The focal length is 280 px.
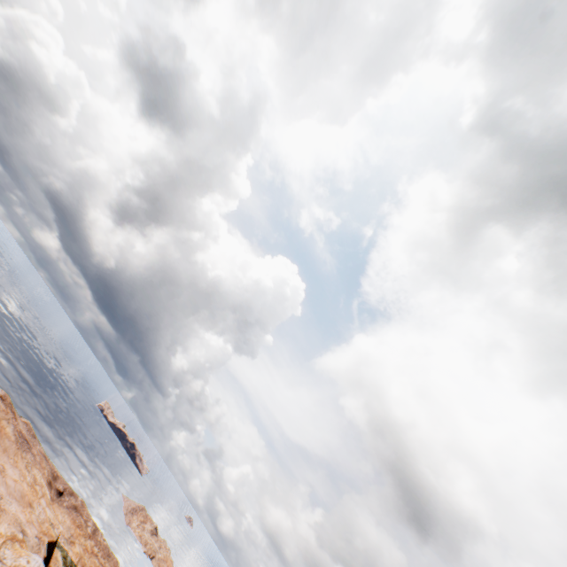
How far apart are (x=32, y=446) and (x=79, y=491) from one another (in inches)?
1967

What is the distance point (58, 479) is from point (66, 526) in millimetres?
5823

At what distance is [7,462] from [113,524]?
7193 centimetres

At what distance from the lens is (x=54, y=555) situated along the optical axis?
28.7 meters

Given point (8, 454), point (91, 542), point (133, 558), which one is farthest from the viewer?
point (133, 558)

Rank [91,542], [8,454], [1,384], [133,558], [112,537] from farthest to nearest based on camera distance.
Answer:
[133,558] > [112,537] > [1,384] > [91,542] > [8,454]

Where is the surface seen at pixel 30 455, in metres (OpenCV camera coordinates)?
(-27.27, 18.58, 30.56)

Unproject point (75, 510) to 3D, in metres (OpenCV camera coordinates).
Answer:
(-28.14, 30.79, 38.41)

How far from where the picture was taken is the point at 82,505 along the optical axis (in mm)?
40719

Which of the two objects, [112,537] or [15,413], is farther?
[112,537]

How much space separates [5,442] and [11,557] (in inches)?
427

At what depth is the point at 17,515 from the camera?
23000 millimetres

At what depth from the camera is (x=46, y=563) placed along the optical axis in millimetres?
25188

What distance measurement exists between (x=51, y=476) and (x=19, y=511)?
1607cm

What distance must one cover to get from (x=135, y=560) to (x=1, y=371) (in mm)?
59010

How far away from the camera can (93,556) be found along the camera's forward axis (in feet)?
123

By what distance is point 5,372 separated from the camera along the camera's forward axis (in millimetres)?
68562

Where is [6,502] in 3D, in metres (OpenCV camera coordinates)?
(-22.00, 17.43, 22.53)

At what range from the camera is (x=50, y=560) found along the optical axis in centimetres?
2742

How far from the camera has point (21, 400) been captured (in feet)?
222

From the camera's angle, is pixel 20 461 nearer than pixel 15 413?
Yes

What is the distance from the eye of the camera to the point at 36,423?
6762cm

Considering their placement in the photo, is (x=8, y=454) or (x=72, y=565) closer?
(x=8, y=454)
